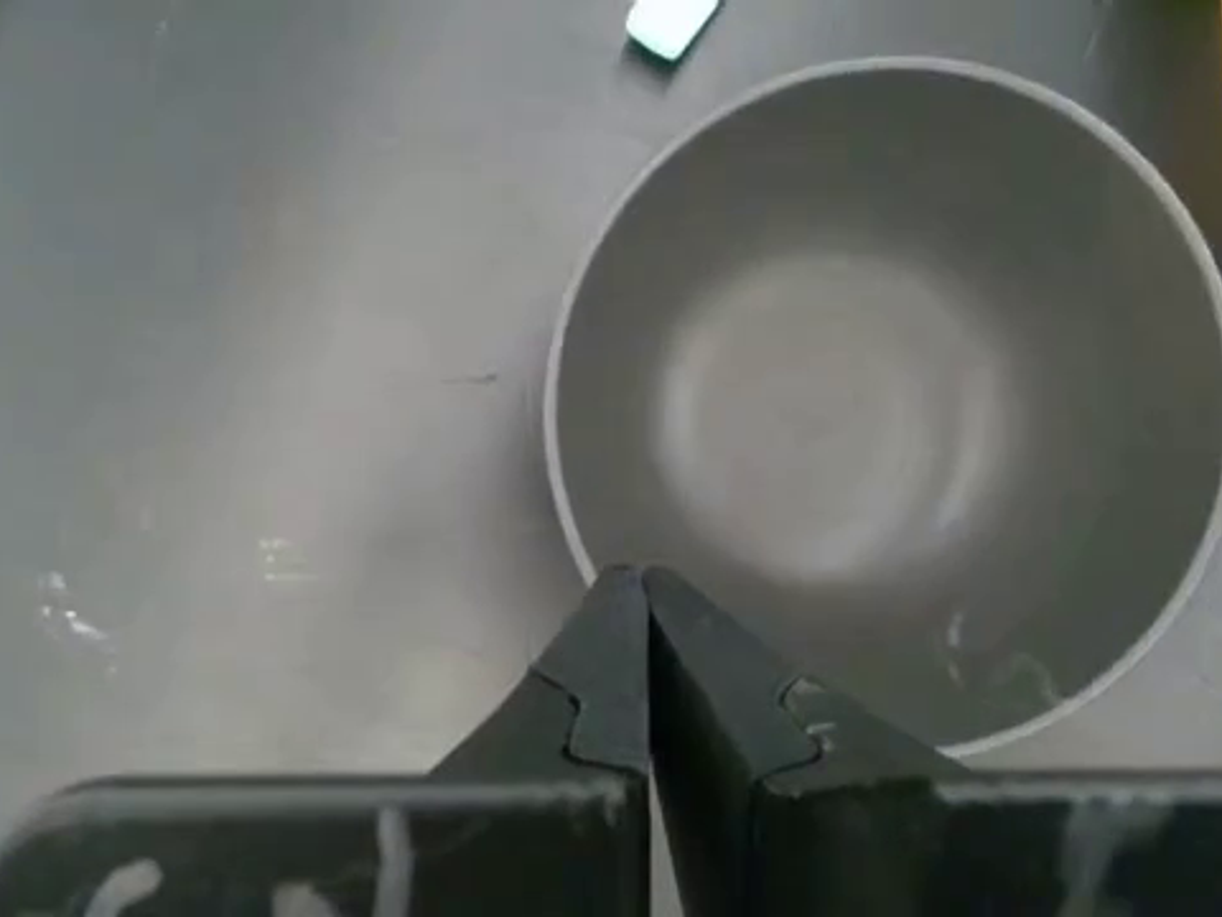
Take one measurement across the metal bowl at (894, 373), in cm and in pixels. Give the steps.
Real size ≈ 14.6 cm
Opposite edges: (604, 229), (1218, 527)
Size in pixels = √((1218 - 604)² + (527 - 229)²) = 682 px
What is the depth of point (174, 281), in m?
0.237
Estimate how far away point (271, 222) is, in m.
0.238
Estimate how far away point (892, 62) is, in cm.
17.3
